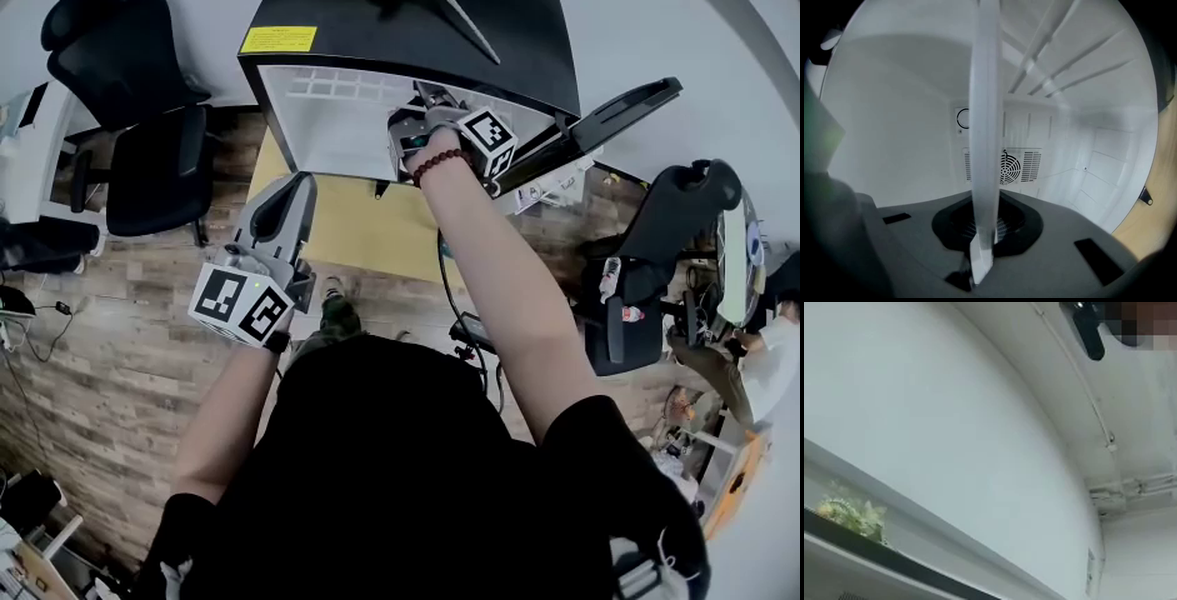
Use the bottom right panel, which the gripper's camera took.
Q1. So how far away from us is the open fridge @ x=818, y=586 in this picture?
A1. That's 0.231 m.

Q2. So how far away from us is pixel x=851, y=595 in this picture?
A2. That's 0.273 m.

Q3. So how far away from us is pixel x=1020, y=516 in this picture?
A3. That's 1.208 m.

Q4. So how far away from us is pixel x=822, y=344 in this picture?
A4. That's 0.600 m.

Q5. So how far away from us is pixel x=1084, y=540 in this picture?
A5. That's 2.238 m.

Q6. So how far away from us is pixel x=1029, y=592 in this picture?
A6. That's 1.271 m.

